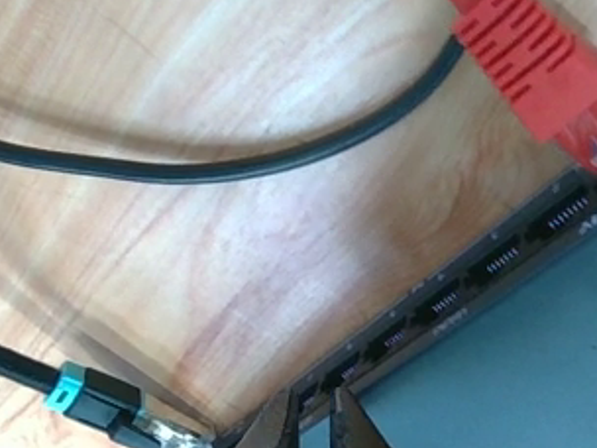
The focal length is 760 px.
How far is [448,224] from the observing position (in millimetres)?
146

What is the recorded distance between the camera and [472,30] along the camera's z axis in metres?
0.11

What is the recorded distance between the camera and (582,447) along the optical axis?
137 mm

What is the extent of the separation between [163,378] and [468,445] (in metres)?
0.08

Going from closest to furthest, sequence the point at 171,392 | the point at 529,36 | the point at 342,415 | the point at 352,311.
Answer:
the point at 529,36 < the point at 342,415 < the point at 352,311 < the point at 171,392

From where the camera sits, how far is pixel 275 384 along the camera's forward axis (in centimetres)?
18.3

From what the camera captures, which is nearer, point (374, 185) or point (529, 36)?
point (529, 36)

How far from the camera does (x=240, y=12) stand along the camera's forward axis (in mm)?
133

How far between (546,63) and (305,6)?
0.138ft

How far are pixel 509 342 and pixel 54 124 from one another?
0.321 feet

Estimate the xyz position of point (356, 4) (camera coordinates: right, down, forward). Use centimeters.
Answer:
(1.0, -3.5, 12.7)

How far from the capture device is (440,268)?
0.496 feet

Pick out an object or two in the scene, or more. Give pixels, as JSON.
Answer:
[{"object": "teal band", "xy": [65, 388]}]

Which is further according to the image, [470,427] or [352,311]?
[352,311]

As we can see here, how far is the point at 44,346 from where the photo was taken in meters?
0.20

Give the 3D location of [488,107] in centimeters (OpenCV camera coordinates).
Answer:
(3.2, -2.0, 13.1)

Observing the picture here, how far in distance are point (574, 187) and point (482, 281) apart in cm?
2.2

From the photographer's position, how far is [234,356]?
18.1 cm
